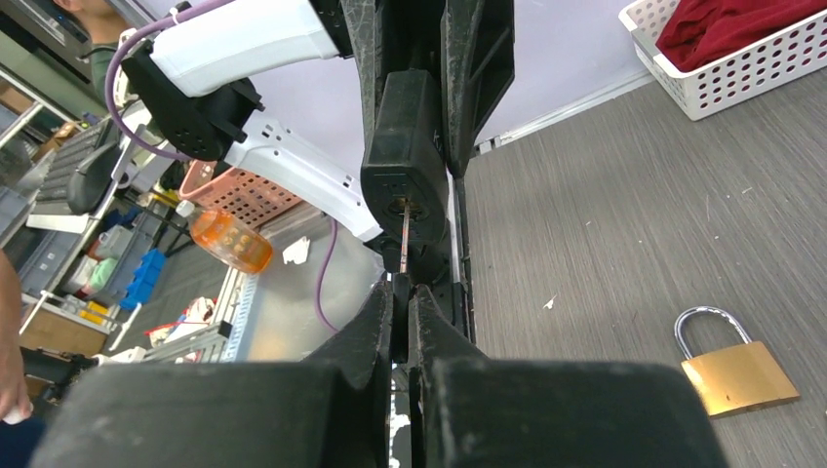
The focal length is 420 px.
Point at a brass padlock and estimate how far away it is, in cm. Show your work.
Location: (739, 379)
Endpoints: (699, 307), (756, 408)
Span in the image = √((756 - 699)² + (408 - 307)²) = 116 px
True span ≈ 10.1 cm
Depth = focal length · true span / span in the image = 420 · 10.1 / 116 = 36.6 cm
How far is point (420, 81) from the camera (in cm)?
15.7
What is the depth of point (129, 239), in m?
3.48
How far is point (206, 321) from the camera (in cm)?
198.1
